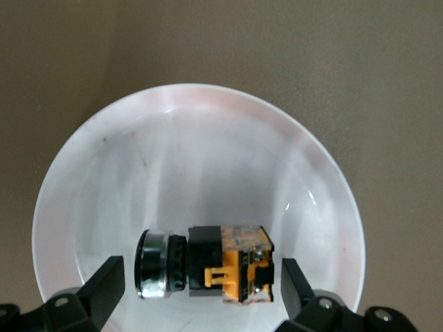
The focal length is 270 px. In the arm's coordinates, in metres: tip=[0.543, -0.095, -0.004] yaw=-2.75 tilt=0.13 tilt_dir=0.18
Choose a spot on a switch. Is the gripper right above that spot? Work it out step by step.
Switch: pixel (204, 264)
Going straight down, the gripper lands at: (205, 264)
Gap right in the image ≈ 0.007 m
Gap up in the image ≈ 0.017 m
Image right, in the arm's axes = (cos(yaw), sin(yaw)) = (cos(-2.75), sin(-2.75)) = (-0.924, -0.382)
Image up, in the arm's axes = (-sin(yaw), cos(yaw)) = (0.382, -0.924)
Move = gap right * image right + gap up * image up = 0.007 * (-0.924, -0.382) + 0.017 * (0.382, -0.924) = (0.000, -0.018) m
Goal = tip + move = (0.543, -0.095) + (0.000, -0.018) = (0.543, -0.113) m
Length of the move = sqrt(0.000^2 + (-0.018)^2) = 0.018 m
Lined up (within 0.02 m)? 0.018 < 0.02, so yes
